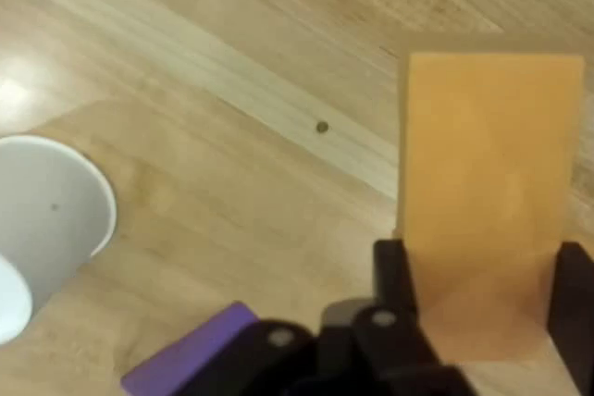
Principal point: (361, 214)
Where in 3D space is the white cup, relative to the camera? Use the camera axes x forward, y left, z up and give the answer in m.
(0.301, 0.149, -0.006)
